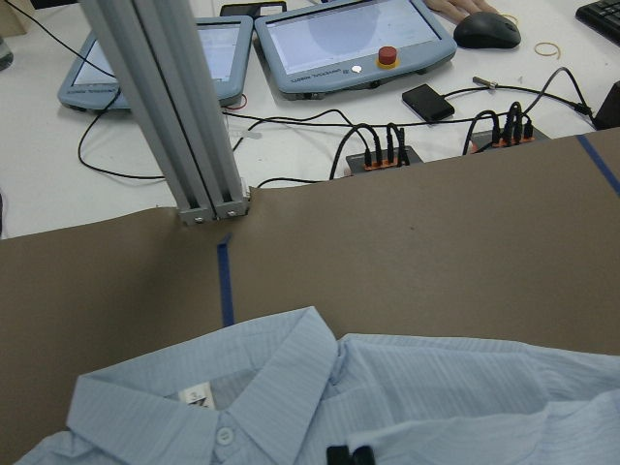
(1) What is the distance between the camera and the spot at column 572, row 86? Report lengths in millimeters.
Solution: The camera is separated from the spot at column 572, row 86 by 698 millimeters.
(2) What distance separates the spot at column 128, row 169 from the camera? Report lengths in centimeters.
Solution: The depth of the spot at column 128, row 169 is 65.3 centimeters.
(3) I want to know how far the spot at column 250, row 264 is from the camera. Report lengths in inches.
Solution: The estimated depth of the spot at column 250, row 264 from the camera is 16.6 inches.
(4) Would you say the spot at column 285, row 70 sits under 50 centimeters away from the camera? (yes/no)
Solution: No
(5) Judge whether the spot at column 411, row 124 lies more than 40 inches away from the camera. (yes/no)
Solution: No
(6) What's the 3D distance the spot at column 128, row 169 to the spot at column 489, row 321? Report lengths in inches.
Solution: The distance of the spot at column 128, row 169 from the spot at column 489, row 321 is about 20.7 inches.
